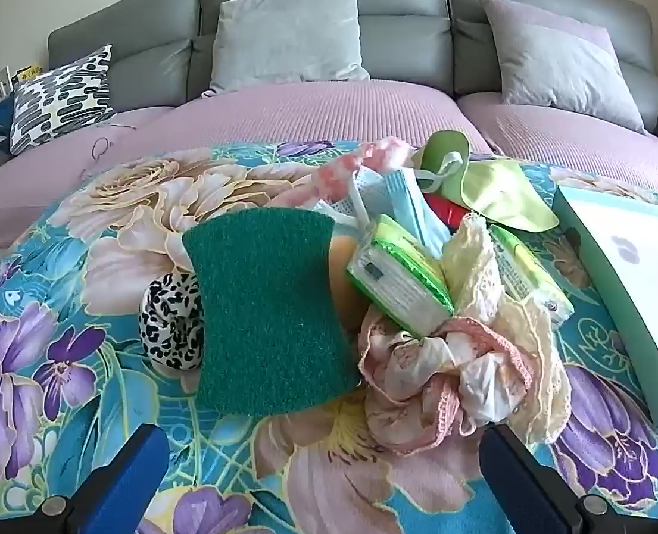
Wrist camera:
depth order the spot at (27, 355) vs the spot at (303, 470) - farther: spot at (27, 355)
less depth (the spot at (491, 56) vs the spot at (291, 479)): spot at (291, 479)
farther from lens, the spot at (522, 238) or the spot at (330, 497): spot at (522, 238)
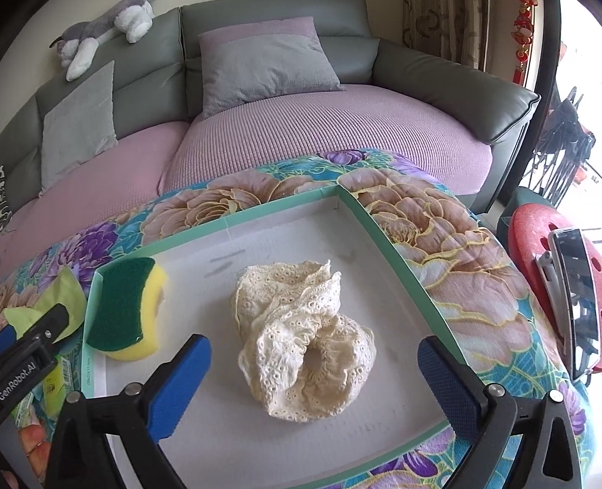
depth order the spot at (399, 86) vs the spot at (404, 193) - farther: spot at (399, 86)
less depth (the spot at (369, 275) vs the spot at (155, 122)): spot at (369, 275)
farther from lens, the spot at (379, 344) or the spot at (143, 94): spot at (143, 94)
